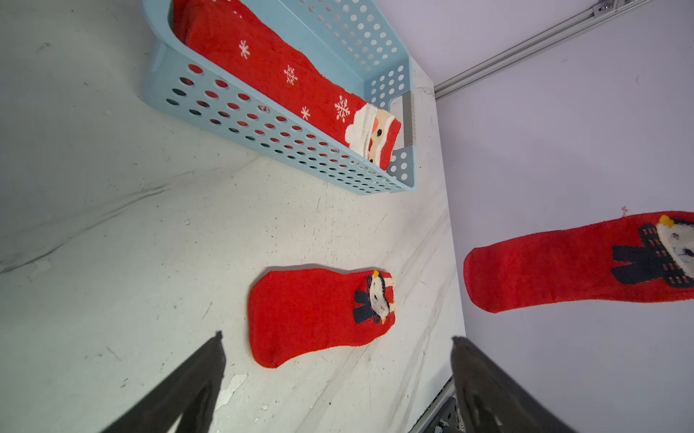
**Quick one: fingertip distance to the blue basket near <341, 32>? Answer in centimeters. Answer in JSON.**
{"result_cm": 36.9}

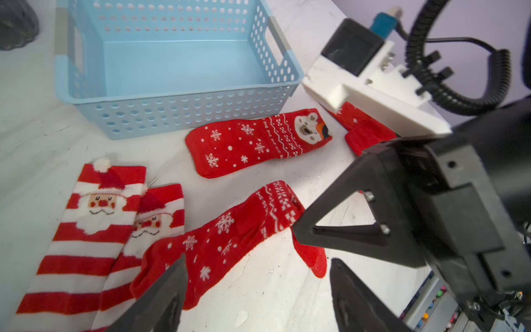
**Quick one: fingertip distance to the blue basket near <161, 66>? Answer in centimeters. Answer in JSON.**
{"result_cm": 35.9}

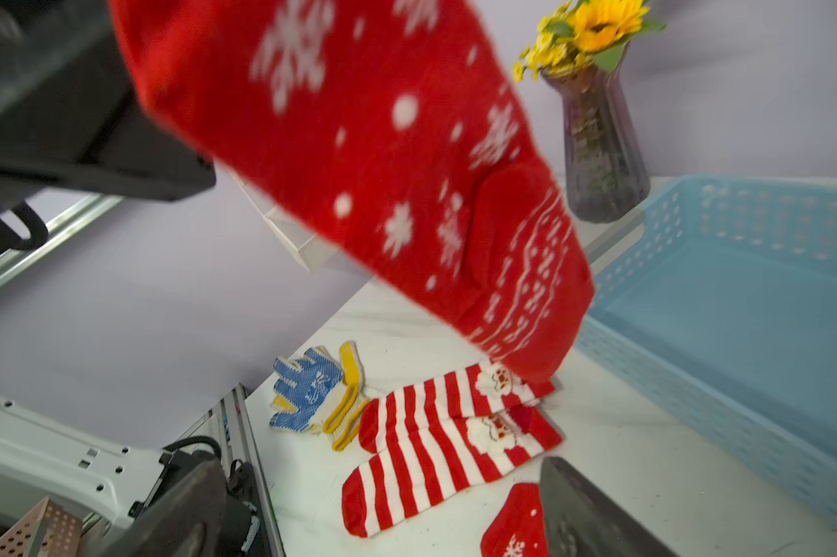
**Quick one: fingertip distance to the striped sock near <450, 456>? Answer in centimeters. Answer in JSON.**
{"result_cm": 31.0}

